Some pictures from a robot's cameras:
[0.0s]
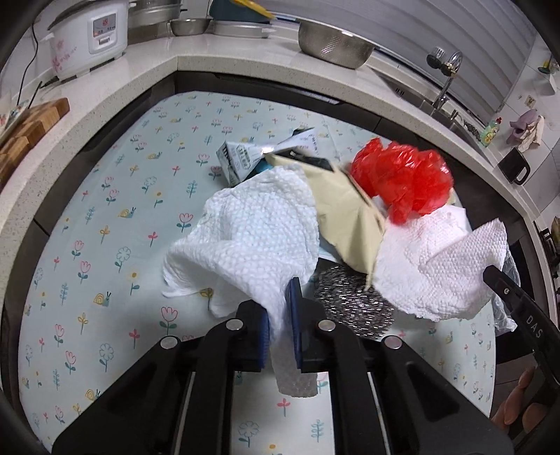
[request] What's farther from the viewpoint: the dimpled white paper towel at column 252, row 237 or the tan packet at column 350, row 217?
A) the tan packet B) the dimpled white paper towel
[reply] A) the tan packet
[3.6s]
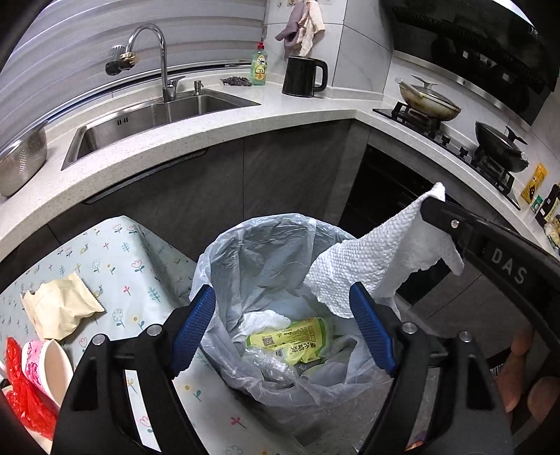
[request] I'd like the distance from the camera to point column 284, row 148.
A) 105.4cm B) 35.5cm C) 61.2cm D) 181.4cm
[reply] C) 61.2cm
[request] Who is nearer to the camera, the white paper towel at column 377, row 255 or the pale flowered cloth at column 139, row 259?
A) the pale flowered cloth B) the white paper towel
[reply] B) the white paper towel
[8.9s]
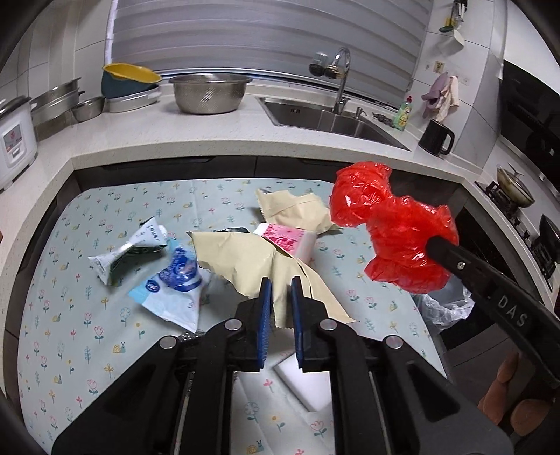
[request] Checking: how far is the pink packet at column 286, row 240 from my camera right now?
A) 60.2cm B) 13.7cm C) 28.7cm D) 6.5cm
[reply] C) 28.7cm
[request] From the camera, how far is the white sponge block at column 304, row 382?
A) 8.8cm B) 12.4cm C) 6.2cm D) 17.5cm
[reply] D) 17.5cm
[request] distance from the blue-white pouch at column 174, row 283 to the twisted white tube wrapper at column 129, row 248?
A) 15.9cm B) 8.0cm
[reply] B) 8.0cm
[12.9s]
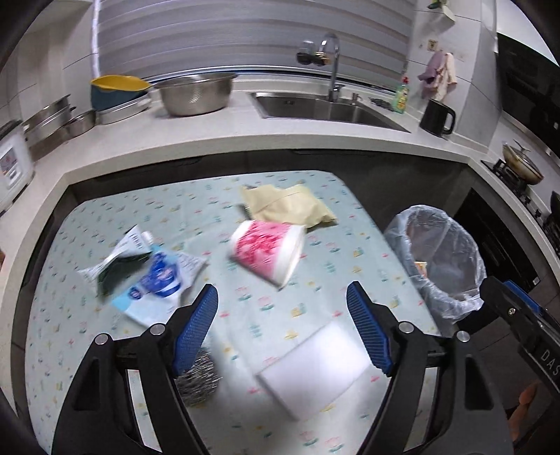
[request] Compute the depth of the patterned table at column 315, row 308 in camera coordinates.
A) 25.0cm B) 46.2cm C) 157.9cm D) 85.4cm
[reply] A) 25.0cm
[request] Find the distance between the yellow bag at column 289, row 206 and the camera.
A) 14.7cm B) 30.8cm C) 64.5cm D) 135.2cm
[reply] B) 30.8cm
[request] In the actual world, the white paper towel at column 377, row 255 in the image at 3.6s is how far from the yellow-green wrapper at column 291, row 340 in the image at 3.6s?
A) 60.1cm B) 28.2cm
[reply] B) 28.2cm
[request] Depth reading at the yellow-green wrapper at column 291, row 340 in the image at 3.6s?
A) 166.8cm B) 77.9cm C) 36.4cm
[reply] C) 36.4cm
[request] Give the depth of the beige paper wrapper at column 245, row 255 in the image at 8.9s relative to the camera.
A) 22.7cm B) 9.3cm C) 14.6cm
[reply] C) 14.6cm
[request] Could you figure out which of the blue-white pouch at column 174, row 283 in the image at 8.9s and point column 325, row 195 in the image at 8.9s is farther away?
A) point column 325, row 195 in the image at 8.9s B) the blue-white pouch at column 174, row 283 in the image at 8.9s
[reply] A) point column 325, row 195 in the image at 8.9s
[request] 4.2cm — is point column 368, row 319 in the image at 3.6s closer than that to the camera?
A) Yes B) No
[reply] B) No
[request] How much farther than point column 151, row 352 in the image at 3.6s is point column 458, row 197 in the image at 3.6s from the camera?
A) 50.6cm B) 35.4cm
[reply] A) 50.6cm
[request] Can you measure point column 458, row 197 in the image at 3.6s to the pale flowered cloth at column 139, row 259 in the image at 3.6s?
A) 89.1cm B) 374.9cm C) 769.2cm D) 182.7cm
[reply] A) 89.1cm
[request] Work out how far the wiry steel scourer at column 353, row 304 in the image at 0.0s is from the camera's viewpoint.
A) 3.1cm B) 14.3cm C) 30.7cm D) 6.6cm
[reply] B) 14.3cm
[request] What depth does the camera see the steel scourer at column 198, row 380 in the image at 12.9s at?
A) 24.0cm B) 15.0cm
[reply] B) 15.0cm
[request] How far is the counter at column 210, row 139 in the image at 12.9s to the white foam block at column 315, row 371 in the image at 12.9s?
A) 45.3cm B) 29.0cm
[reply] A) 45.3cm
